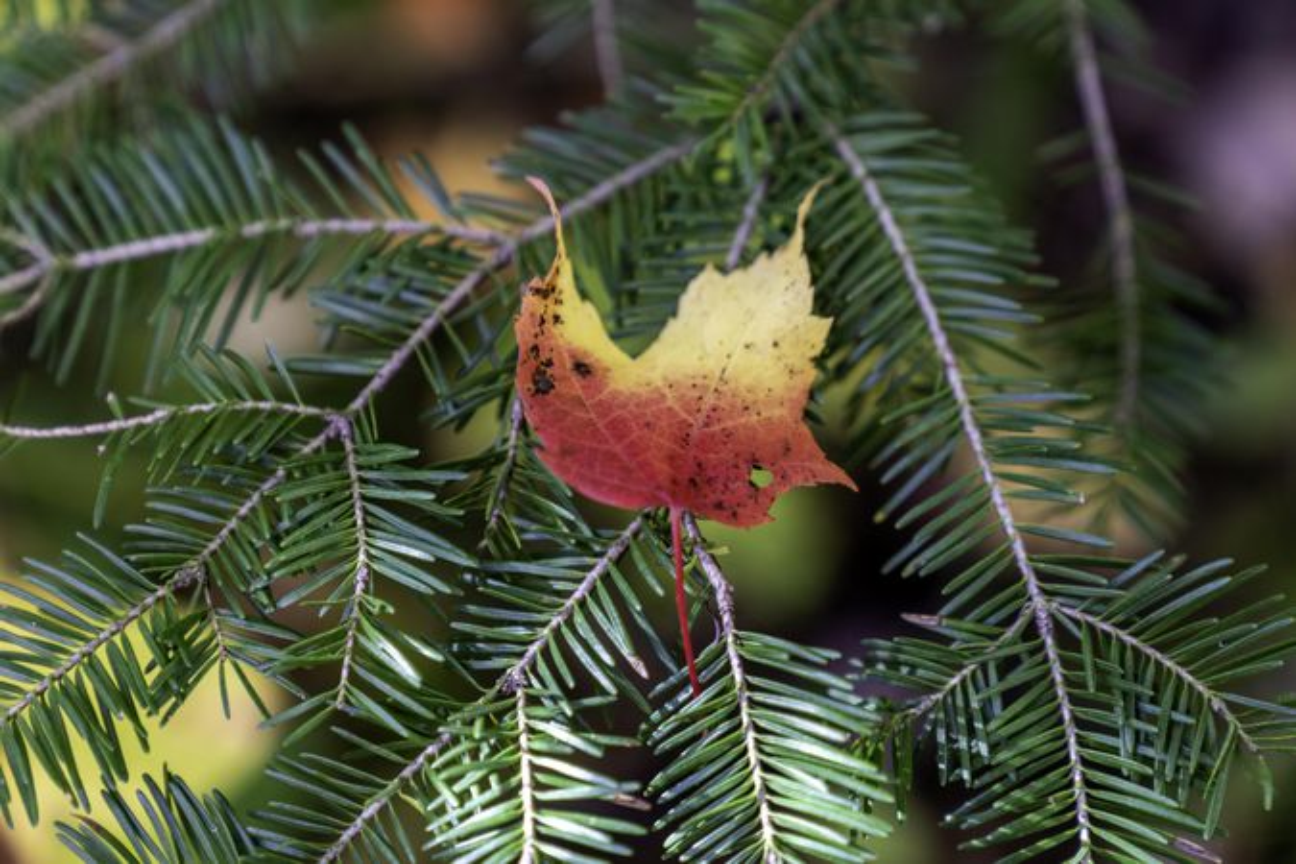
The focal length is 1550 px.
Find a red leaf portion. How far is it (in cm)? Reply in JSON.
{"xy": [680, 390], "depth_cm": 25.6}
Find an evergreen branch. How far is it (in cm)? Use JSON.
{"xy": [989, 473], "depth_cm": 27.5}
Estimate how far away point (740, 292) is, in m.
0.26
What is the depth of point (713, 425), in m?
0.26
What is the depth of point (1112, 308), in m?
0.37
